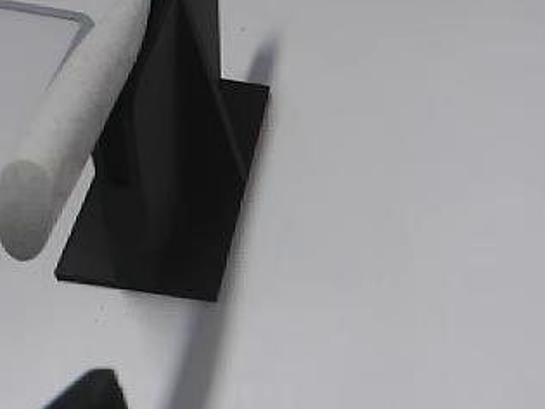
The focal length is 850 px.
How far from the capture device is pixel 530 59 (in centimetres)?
54.3

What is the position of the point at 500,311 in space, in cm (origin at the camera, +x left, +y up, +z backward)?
(-11.4, -5.3, -41.3)

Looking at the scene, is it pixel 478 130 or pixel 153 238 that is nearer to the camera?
pixel 153 238

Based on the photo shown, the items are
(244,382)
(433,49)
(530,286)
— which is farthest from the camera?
(433,49)

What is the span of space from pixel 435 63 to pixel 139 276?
243mm

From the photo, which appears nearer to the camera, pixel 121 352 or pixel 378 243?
pixel 121 352

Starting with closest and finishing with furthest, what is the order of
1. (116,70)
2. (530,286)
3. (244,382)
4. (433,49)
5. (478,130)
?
(116,70) → (244,382) → (530,286) → (478,130) → (433,49)

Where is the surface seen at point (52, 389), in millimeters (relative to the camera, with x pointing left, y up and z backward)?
(96, -81, -381)

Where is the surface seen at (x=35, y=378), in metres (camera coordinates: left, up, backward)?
(0.104, -0.077, -0.384)

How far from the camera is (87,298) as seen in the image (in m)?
0.414

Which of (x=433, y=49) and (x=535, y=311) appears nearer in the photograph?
(x=535, y=311)

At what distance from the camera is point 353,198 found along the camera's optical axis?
0.461 metres

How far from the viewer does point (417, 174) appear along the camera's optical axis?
1.555ft

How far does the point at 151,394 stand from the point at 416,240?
0.157 m

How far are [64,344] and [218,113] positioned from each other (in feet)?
0.433

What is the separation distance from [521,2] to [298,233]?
0.859ft

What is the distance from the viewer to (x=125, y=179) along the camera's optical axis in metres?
0.361

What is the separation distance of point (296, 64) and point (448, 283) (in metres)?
0.181

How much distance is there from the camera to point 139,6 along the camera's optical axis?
0.340 metres

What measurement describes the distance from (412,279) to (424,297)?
0.47 inches

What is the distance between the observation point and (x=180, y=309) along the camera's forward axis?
41.0 centimetres

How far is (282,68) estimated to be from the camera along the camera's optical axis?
0.528 metres

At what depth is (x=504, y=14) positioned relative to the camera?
1.882 feet
